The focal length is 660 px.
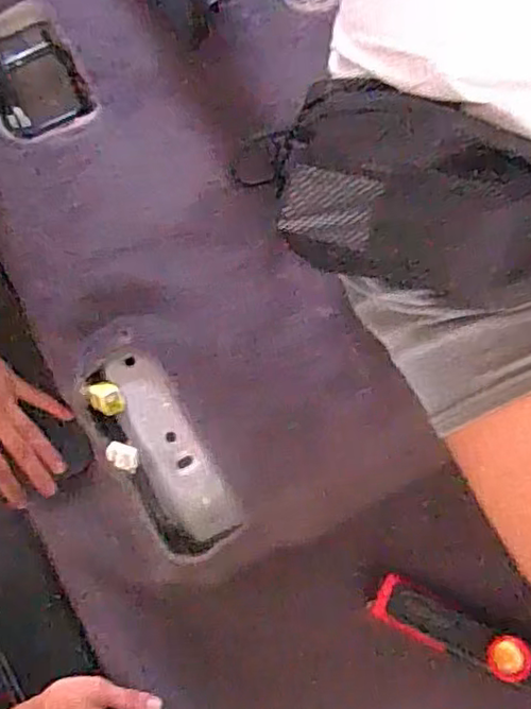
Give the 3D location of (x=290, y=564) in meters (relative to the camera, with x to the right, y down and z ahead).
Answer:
(0.024, 0.211, 0.662)

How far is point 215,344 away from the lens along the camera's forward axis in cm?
56.5

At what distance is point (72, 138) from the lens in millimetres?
587

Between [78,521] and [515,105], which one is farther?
[78,521]

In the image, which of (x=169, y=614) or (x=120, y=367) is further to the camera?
(x=169, y=614)

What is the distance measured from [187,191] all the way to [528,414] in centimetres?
34.5

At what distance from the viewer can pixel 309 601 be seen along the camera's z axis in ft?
2.160

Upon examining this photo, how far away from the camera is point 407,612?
2.107 feet

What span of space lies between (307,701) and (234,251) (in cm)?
43.7

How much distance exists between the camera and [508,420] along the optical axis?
0.396m

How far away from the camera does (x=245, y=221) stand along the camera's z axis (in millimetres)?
578

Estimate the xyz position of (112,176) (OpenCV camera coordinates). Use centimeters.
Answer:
(-13.7, -15.7, 58.6)

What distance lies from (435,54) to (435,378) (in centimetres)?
19.5

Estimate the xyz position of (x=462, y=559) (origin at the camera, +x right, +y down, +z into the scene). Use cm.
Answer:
(18.4, 19.4, 63.1)

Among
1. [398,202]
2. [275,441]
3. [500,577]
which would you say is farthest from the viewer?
[500,577]

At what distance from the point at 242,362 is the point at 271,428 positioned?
6.1cm

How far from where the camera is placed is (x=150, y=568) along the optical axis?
67.0 centimetres

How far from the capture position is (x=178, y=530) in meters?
0.598

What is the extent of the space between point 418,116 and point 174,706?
573mm

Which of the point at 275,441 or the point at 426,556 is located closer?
the point at 275,441

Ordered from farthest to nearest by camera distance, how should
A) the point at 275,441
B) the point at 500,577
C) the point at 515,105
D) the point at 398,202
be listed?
the point at 500,577, the point at 275,441, the point at 398,202, the point at 515,105

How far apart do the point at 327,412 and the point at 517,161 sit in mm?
245

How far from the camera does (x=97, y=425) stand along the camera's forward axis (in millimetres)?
602
